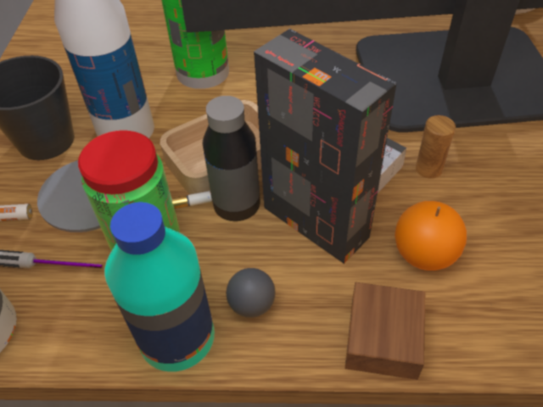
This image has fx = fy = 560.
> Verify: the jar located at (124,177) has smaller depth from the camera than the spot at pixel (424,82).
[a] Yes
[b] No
a
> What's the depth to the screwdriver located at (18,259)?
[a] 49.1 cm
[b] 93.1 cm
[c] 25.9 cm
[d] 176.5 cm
a
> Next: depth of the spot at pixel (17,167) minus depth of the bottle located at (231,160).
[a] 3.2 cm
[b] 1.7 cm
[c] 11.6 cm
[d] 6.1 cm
c
